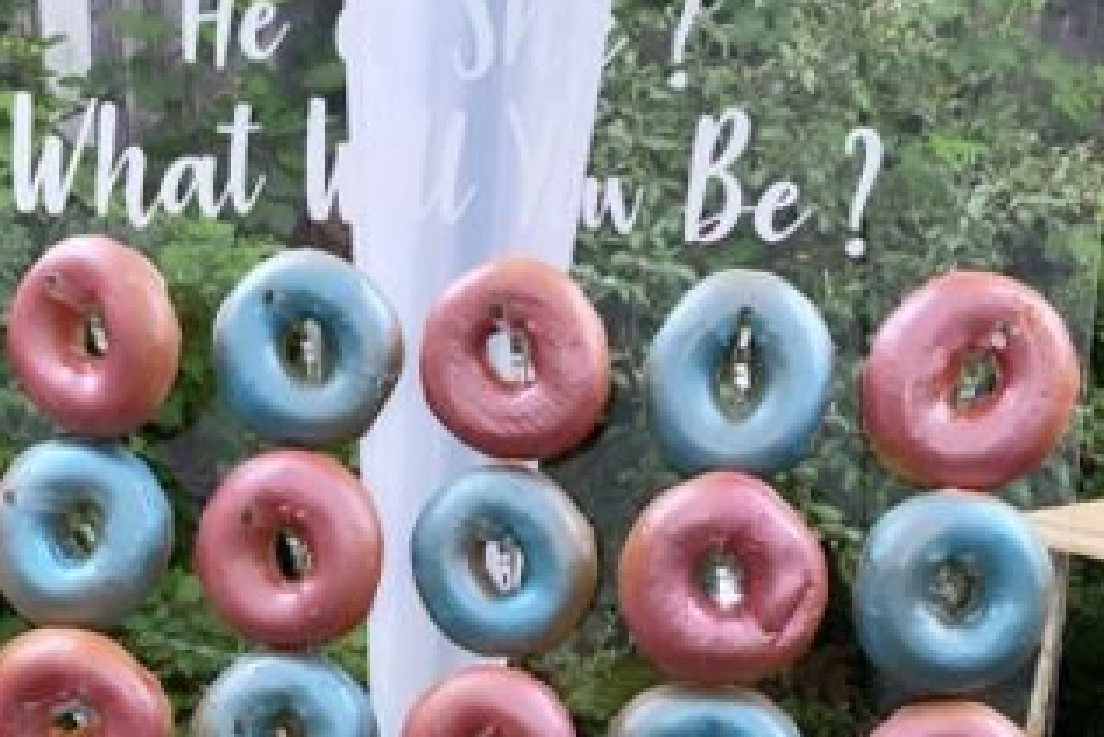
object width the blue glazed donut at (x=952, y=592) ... 0.09 m
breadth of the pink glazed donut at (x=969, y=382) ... 0.09 m
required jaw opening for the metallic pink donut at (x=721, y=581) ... 0.09 m
